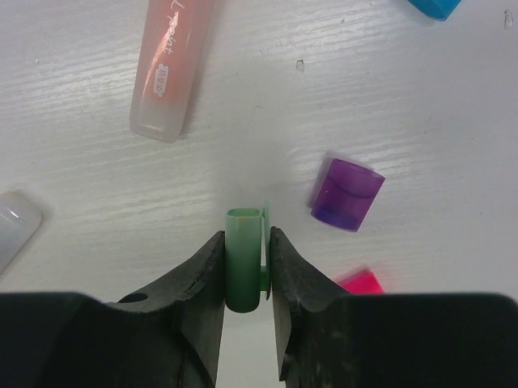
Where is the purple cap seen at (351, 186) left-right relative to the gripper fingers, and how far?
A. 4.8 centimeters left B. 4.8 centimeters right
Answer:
B
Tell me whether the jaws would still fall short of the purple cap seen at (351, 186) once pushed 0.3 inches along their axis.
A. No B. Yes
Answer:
B
